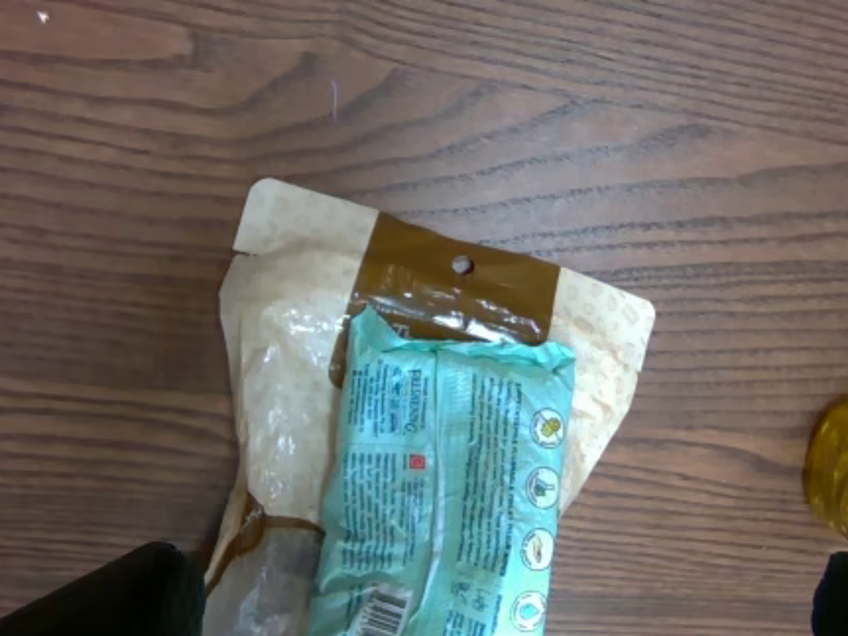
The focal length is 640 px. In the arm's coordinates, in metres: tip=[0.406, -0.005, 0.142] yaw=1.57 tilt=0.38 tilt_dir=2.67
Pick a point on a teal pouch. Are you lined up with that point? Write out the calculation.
Teal pouch: pixel (451, 426)
Where the gripper would land: (435, 422)
Gap right in the picture ~ 0.005 m
Gap up in the picture ~ -0.001 m
Picture right, in the arm's axes = (cos(yaw), sin(yaw)) = (cos(1.57), sin(1.57)) = (0.001, 1.000)
Picture up, in the arm's axes = (-sin(yaw), cos(yaw)) = (-1.000, 0.001)
Move = gap right * picture right + gap up * picture up = 0.005 * (0.001, 1.000) + (-0.001) * (-1.000, 0.001) = (0.001, 0.005) m
Goal = tip + move = (0.406, -0.005) + (0.001, 0.005) = (0.407, 0.000) m
Length of the move = sqrt(0.001**2 + 0.005**2) = 0.005 m
Lined up (within 0.02 m)? 0.005 < 0.02, so yes
